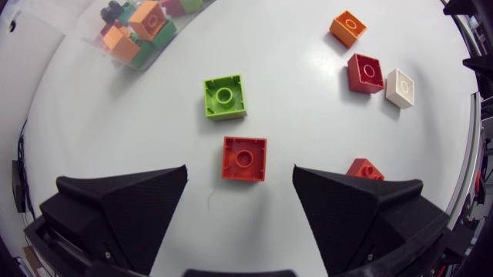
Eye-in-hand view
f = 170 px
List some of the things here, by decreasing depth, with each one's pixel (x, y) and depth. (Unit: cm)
1. green toy block: [166, 34], 15.9 cm
2. green toy block: [147, 48], 15.2 cm
3. green toy block: [223, 97], 14.6 cm
4. orange toy block: [346, 27], 13.8 cm
5. red toy block: [243, 158], 13.5 cm
6. red toy block: [364, 73], 12.7 cm
7. orange toy block: [148, 18], 12.4 cm
8. orange toy block: [119, 45], 12.1 cm
9. red toy block: [360, 167], 11.9 cm
10. green toy block: [129, 9], 9.9 cm

